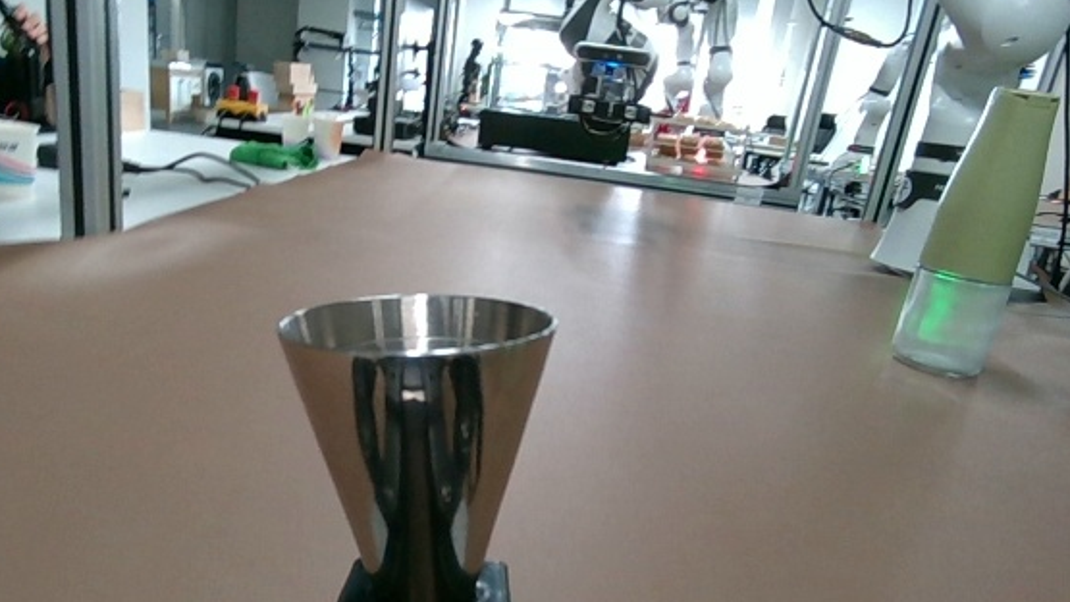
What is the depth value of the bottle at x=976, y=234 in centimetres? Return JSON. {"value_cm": 60.2}
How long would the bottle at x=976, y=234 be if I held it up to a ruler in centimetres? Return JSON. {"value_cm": 23.3}
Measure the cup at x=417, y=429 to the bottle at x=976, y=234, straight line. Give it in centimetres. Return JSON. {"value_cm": 65.3}
